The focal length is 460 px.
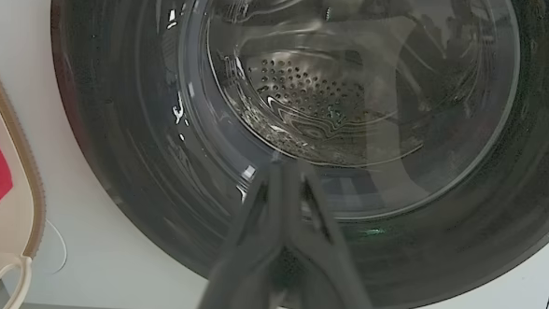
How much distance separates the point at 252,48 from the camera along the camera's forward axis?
1.260 feet

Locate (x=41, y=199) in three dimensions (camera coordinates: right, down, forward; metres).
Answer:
(-0.233, 0.044, 0.476)

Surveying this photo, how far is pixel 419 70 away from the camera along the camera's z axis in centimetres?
36.6

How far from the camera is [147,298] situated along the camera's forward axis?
54.6cm

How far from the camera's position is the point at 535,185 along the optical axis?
357 millimetres

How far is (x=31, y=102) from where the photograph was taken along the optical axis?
425 millimetres

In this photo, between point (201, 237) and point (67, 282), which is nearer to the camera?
point (201, 237)

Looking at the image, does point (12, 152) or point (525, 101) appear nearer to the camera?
point (525, 101)

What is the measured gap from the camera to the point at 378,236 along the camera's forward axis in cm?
42.3

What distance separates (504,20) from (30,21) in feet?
1.259

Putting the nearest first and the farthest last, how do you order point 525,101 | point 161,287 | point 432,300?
1. point 525,101
2. point 432,300
3. point 161,287

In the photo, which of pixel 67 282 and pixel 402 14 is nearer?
pixel 402 14

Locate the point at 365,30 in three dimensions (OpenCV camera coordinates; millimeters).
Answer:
(75, -101, 360)

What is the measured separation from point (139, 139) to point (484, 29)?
0.293 m

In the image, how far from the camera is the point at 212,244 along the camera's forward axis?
43.7 centimetres

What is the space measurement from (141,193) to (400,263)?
0.790 feet

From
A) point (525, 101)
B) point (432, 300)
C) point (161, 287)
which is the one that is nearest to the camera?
point (525, 101)

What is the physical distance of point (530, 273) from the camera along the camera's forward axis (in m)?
0.454

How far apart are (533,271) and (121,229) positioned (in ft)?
1.371

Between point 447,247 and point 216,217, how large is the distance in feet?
0.685

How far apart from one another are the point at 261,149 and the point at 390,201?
127 millimetres

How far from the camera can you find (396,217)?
0.418m

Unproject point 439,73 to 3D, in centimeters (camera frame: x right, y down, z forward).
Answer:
(13.6, -6.6, 36.2)
